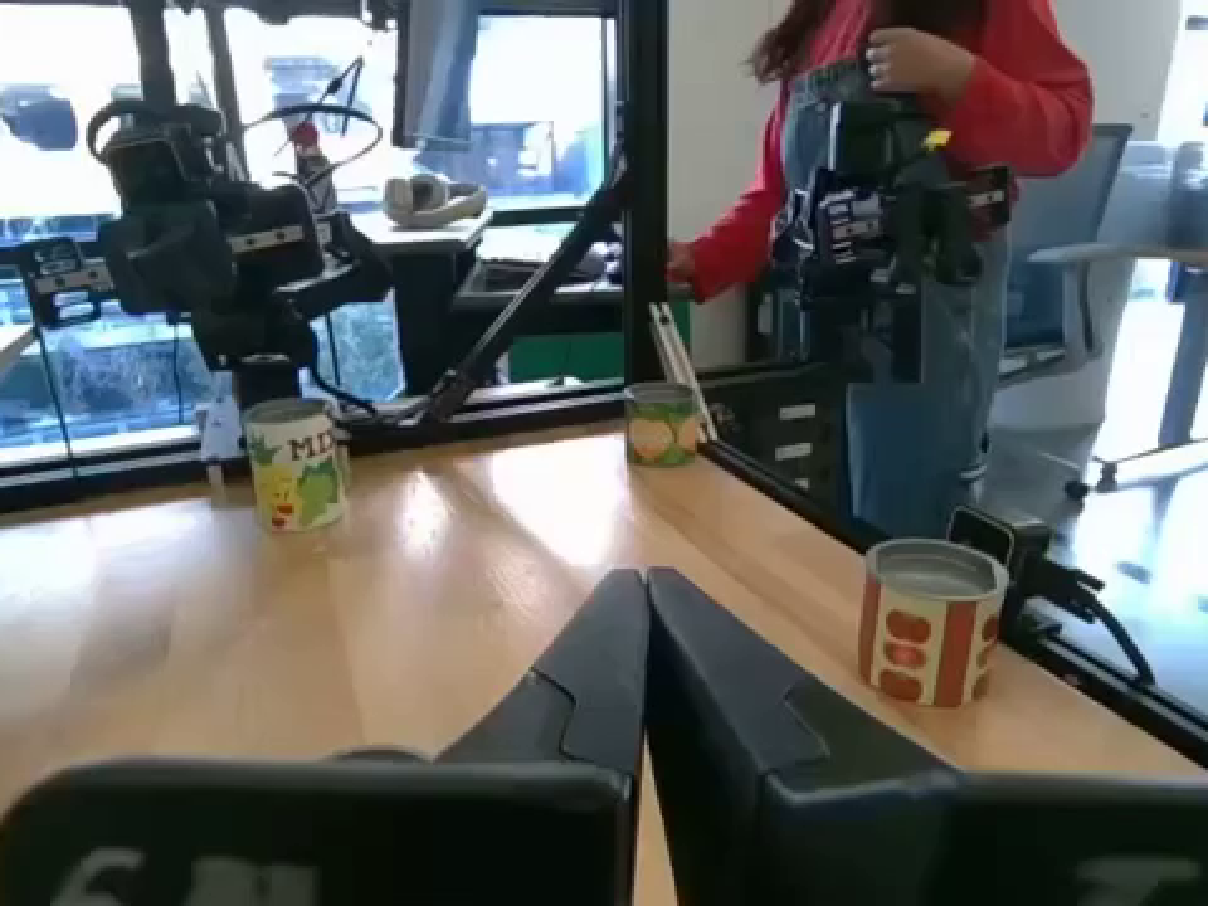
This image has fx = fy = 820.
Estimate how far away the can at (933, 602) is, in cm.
40.2
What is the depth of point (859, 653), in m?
0.413
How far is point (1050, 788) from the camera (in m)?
0.035
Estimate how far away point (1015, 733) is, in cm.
37.0
